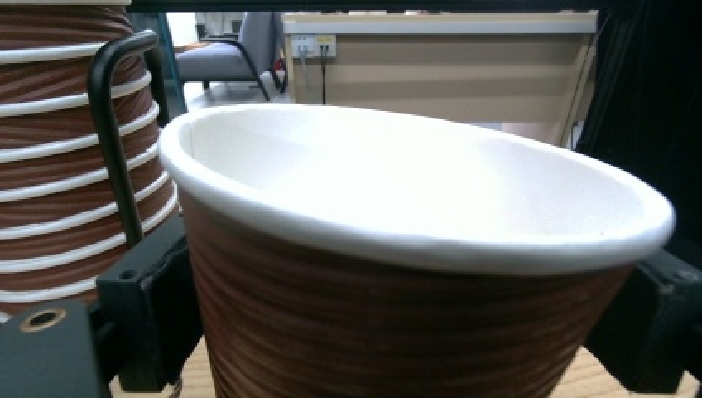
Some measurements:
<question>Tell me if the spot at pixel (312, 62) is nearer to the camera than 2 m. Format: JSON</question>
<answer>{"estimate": true}</answer>
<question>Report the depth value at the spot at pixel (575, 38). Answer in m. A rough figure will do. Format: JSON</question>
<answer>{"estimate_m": 1.42}</answer>
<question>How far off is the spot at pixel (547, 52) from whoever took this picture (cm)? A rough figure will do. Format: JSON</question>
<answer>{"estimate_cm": 144}</answer>
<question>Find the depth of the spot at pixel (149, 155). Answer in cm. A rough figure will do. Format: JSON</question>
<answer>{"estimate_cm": 15}</answer>
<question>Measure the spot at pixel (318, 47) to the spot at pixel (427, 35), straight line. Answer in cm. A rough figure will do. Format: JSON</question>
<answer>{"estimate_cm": 43}</answer>
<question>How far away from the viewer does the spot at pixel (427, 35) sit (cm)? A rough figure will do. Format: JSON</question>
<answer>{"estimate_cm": 140}</answer>
